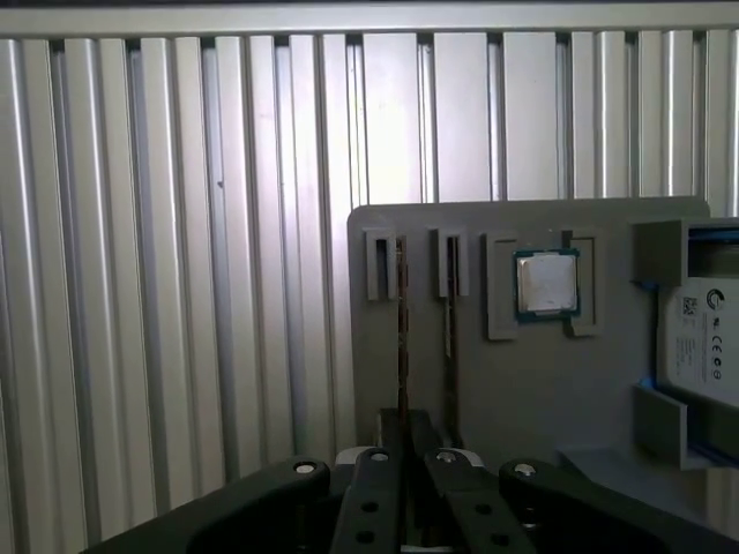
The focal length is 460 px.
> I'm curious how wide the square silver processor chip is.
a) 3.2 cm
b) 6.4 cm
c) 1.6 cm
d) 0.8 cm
a
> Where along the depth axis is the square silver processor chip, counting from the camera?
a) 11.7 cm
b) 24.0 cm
b
